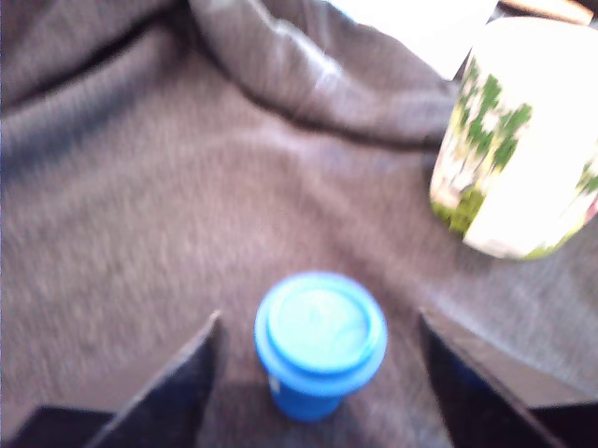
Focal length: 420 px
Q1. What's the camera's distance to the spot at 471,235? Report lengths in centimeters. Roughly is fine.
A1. 19

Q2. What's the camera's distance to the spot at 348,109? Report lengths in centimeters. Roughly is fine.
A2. 25

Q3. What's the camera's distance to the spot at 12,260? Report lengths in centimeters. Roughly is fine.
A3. 16

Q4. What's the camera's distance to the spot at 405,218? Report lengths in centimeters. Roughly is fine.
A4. 20

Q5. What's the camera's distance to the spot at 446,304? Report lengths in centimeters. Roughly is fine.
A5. 17

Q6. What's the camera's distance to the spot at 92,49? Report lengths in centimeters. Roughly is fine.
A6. 23

